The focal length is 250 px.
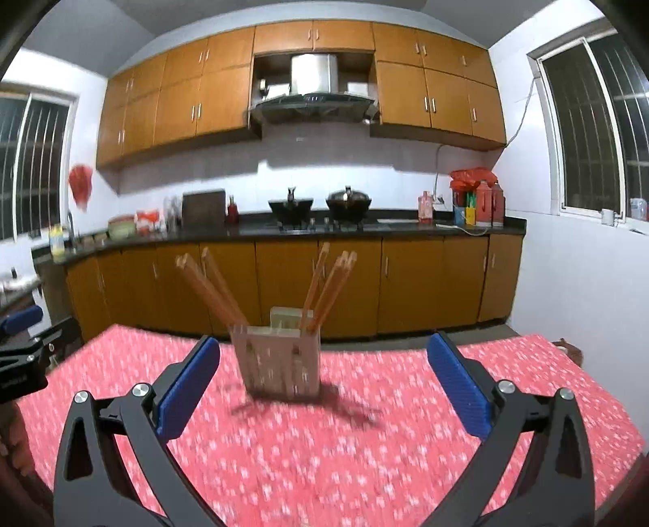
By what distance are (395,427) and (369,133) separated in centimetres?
203.5

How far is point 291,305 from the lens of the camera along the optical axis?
5.108 feet

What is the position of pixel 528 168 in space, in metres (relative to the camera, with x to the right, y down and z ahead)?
(1.529, -0.714, 1.303)

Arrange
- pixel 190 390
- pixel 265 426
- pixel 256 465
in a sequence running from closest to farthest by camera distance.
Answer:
1. pixel 190 390
2. pixel 256 465
3. pixel 265 426

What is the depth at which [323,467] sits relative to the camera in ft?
0.796

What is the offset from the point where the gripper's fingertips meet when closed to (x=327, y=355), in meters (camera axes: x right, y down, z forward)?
(0.007, 0.158, 0.376)

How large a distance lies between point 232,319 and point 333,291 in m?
0.153

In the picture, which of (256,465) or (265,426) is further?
(265,426)

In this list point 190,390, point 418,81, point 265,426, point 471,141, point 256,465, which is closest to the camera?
point 190,390

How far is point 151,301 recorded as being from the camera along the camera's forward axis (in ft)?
5.102

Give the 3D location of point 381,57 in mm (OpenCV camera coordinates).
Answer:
(426, -1515, 1344)

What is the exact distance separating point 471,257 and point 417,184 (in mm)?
796

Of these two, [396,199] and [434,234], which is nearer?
[434,234]

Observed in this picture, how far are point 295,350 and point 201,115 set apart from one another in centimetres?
183.9

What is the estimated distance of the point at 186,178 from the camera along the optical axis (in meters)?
1.900

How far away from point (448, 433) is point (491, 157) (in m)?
2.320

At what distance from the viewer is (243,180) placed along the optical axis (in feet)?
6.287

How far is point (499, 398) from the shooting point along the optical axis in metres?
0.058

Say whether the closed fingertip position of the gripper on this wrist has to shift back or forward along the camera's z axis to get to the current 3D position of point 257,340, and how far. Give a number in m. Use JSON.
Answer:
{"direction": "forward", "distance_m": 0.206}

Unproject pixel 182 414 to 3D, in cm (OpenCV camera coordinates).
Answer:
(-5.1, 5.5, 6.7)

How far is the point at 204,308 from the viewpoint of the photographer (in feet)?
5.133

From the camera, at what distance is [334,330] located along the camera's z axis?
1616mm

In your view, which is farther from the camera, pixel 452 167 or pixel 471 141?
pixel 452 167

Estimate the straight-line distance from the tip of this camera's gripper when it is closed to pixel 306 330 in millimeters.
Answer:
210

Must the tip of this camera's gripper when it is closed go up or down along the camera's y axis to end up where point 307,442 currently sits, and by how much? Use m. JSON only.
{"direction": "down", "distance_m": 0.215}

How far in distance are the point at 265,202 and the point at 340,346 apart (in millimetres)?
1258

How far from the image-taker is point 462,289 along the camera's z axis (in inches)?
60.92
